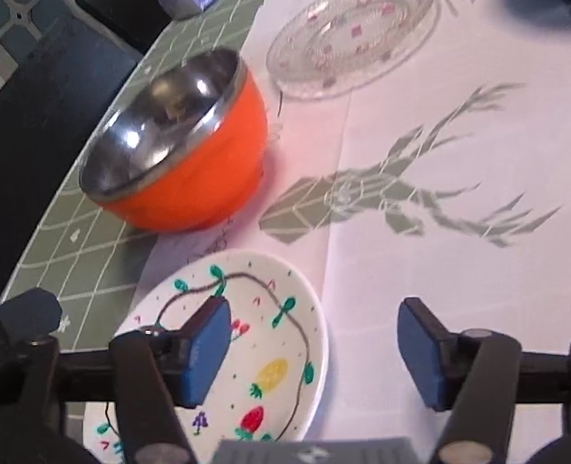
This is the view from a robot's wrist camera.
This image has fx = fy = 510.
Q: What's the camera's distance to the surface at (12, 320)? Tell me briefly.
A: Looks like 5.8 inches.
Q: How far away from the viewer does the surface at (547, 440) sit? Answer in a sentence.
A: I'd say 5.6 inches.
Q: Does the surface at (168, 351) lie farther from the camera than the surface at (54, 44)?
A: no
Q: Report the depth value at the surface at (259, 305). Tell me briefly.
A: 9.9 inches or so.
